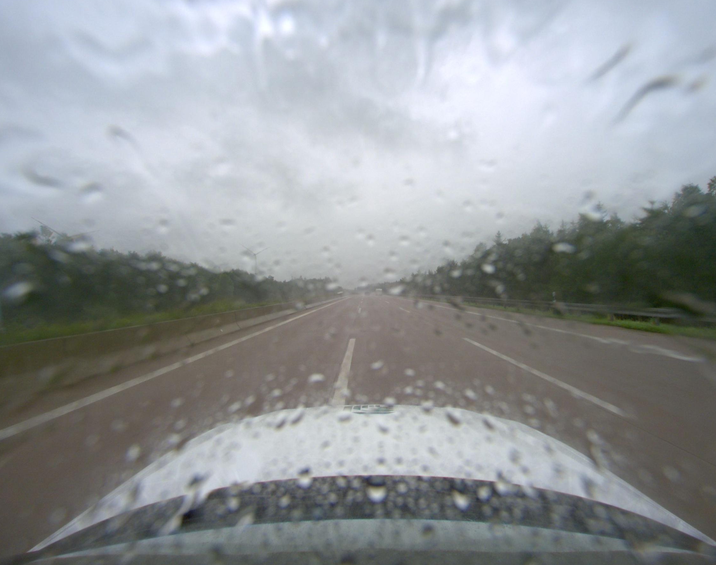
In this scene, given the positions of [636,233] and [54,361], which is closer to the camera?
[54,361]

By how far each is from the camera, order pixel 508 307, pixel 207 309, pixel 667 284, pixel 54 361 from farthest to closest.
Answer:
pixel 667 284, pixel 508 307, pixel 207 309, pixel 54 361

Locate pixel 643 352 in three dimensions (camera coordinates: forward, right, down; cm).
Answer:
(687, 652, 158)

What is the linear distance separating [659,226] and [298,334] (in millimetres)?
38602

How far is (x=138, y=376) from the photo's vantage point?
570 centimetres

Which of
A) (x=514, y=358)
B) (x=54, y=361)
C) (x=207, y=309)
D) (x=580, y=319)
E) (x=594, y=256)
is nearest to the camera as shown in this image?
(x=54, y=361)

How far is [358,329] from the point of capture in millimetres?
11683

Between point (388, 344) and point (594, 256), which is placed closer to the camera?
point (388, 344)

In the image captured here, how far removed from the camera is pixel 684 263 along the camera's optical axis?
2411cm

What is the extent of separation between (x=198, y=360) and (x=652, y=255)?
114 feet

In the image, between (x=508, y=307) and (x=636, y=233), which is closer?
(x=508, y=307)

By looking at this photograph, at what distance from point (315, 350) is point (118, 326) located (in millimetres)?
4339

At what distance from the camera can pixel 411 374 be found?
18.3ft

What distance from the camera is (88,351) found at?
580 centimetres

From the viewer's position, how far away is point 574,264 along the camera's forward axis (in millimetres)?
35398

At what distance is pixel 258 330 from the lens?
469 inches

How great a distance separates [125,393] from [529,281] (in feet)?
167

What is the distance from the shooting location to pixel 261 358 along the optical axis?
22.9 ft

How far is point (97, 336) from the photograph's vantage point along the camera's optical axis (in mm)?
6051

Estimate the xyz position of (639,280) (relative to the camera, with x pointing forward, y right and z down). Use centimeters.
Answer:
(2687, 2499, -13)

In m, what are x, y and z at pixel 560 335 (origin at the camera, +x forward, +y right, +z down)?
(9.88, 6.62, 1.70)

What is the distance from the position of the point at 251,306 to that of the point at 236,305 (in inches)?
60.1

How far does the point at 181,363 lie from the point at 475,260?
65.4 metres
